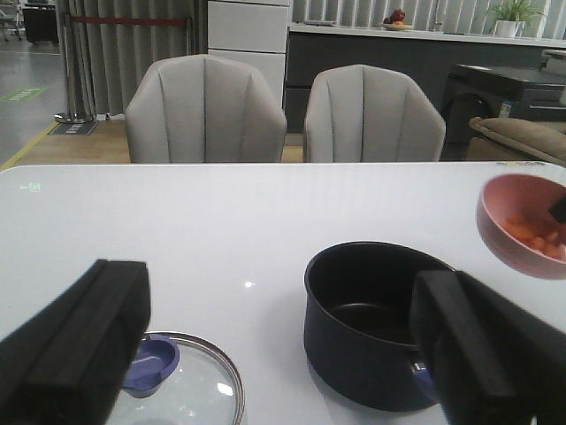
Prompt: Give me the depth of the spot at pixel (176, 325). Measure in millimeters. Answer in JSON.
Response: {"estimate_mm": 484}

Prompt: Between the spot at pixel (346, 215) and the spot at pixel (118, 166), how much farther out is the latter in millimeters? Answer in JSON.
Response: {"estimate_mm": 141}

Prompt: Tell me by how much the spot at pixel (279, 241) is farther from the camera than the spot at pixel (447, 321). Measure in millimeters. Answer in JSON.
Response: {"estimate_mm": 583}

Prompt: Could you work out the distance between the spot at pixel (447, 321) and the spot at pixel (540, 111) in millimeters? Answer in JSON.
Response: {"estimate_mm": 2208}

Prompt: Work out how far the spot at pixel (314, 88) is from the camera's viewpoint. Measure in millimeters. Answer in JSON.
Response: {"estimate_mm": 1409}

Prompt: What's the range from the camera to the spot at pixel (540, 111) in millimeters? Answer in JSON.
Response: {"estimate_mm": 1952}

